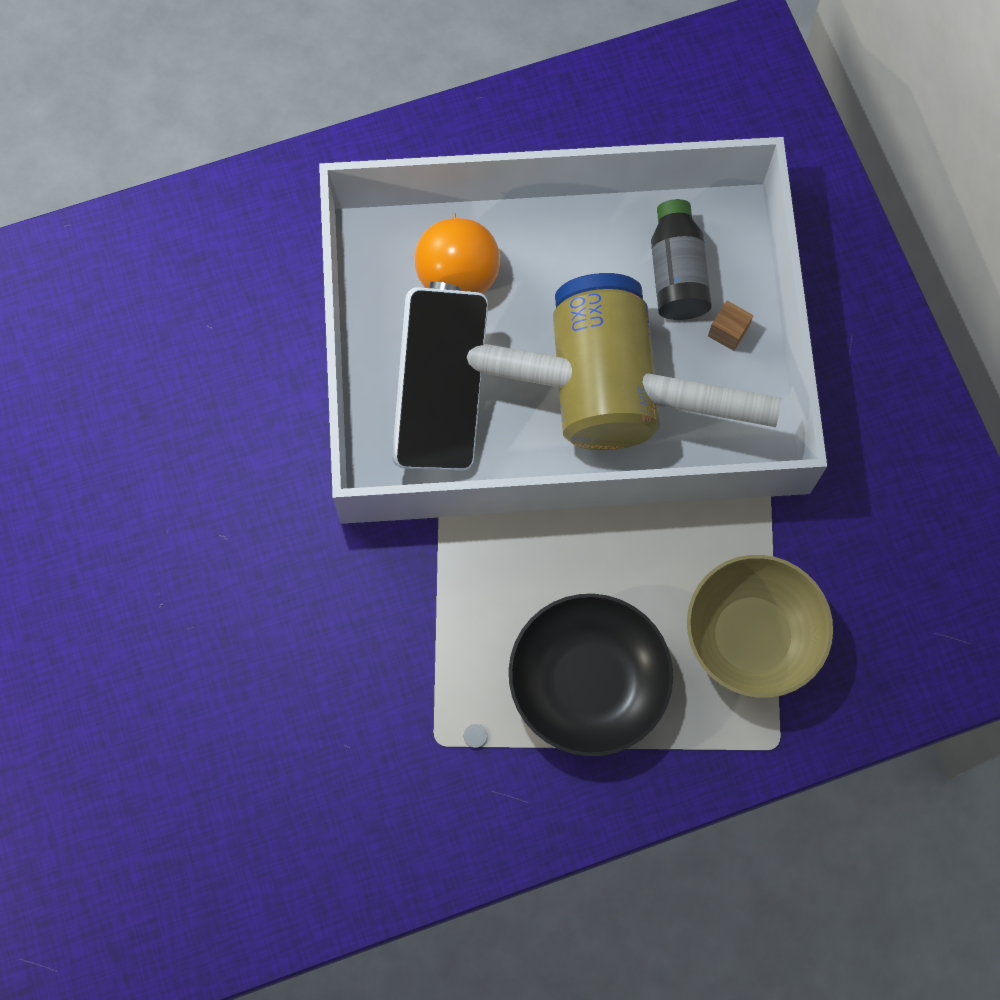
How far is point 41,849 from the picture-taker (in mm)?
1311

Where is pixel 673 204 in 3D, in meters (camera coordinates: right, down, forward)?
(0.152, -0.258, 1.437)

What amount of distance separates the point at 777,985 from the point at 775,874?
129 millimetres

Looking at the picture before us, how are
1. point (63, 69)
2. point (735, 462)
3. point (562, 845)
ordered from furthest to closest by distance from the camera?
point (63, 69), point (735, 462), point (562, 845)

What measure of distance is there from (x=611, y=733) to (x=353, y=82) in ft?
4.216

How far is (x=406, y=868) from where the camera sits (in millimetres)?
1308

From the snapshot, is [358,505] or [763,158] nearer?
[358,505]

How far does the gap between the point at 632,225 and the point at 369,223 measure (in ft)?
0.772

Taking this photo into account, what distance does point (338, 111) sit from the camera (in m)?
2.296

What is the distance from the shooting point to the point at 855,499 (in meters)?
1.401

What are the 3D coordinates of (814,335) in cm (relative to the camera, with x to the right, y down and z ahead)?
(27.6, -14.5, 144.6)

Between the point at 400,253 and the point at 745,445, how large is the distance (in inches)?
13.75

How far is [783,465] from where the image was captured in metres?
1.331

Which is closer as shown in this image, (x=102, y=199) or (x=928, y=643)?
(x=928, y=643)

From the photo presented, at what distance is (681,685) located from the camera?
1.351 metres

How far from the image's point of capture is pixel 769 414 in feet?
4.394

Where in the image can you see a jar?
[605,362]

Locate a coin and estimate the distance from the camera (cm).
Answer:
(475, 735), 133.6 cm

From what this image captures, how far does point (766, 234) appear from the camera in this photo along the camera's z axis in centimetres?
147.1
